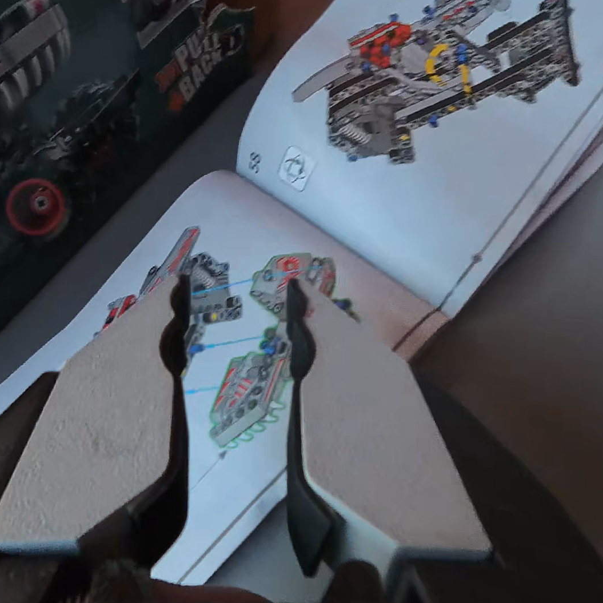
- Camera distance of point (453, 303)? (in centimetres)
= 19.2
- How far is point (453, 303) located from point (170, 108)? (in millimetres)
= 166
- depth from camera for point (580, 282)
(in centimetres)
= 19.9
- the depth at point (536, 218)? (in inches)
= 8.2
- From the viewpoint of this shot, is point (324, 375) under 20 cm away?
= Yes
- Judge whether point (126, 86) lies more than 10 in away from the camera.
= No
